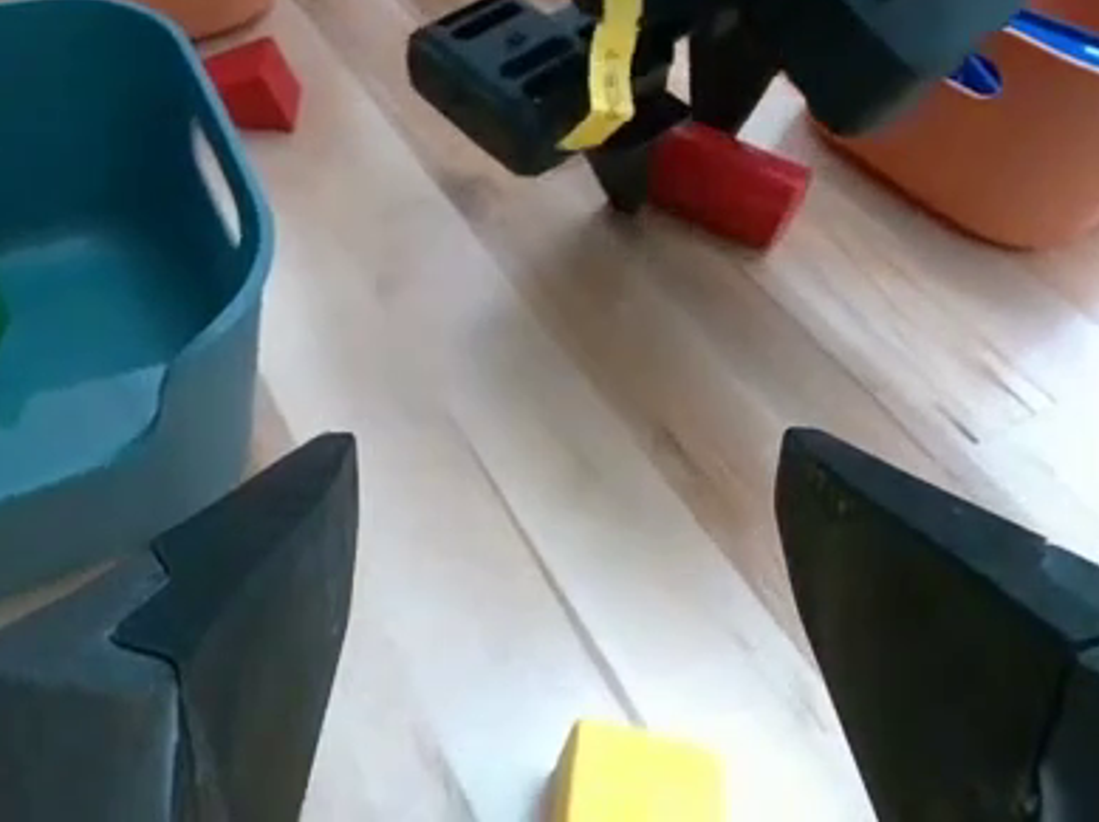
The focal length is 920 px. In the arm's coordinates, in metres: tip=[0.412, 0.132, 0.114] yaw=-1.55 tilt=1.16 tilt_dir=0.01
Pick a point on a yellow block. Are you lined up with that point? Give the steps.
Yellow block: pixel (631, 775)
Spot straight below the gripper: (513, 816)
Error right in the picture ~ 0.021 m
Error up in the picture ~ -0.001 m
Picture right, in the arm's axes = (cos(yaw), sin(yaw)) = (cos(-1.55), sin(-1.55)) = (0.021, -1.000)
Picture up, in the arm's axes = (-sin(yaw), cos(yaw)) = (1.000, 0.021)
Move = error right * picture right + error up * picture up = 0.021 * (0.021, -1.000) + (-0.001) * (1.000, 0.021) = (-0.001, -0.021) m
Target = tip + move = (0.412, 0.132) + (-0.001, -0.021) = (0.411, 0.111) m
Distance to move = sqrt((-0.001)**2 + (-0.021)**2) = 0.021 m
Lined up (within 0.02 m)? 0.021 >= 0.02, so no
